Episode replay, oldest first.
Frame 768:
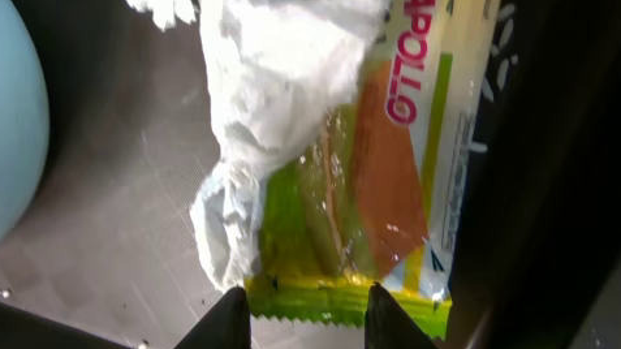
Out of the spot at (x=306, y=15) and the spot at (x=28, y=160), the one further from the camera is the spot at (x=28, y=160).
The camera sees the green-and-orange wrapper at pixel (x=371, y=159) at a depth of 0.099 m.
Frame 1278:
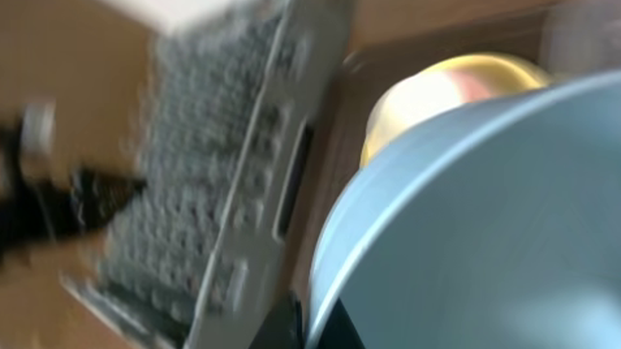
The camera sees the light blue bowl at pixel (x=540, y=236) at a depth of 0.129 m.
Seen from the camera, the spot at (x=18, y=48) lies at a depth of 0.872 m.
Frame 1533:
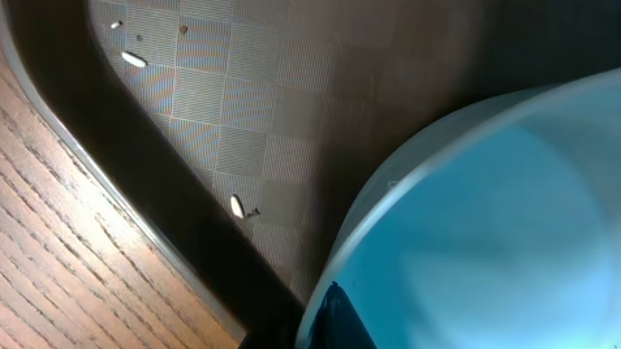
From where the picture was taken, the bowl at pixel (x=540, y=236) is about 0.111 m away.
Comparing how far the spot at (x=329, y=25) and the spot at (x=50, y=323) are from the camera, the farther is the spot at (x=50, y=323).
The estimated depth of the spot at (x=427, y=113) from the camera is 0.105 m.
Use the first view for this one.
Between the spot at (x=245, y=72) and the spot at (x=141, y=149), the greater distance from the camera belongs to the spot at (x=141, y=149).
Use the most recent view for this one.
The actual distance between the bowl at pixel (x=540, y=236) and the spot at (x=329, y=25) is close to 0.077 m.
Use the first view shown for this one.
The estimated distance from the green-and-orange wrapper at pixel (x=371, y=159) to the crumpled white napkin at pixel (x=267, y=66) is 0.032 m.
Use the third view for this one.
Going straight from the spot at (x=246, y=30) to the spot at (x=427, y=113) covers 0.048 m.
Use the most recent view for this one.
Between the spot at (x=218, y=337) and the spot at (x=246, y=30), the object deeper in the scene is the spot at (x=218, y=337).
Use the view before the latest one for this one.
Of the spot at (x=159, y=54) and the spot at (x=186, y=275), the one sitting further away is the spot at (x=159, y=54).
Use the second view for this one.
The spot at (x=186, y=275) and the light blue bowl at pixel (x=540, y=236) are 0.591 m apart.
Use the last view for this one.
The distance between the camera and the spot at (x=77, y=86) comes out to 0.095 m.
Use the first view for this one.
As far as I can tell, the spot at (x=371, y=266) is 0.105 m from the camera.
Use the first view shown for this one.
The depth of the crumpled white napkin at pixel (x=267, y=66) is 0.085 m.
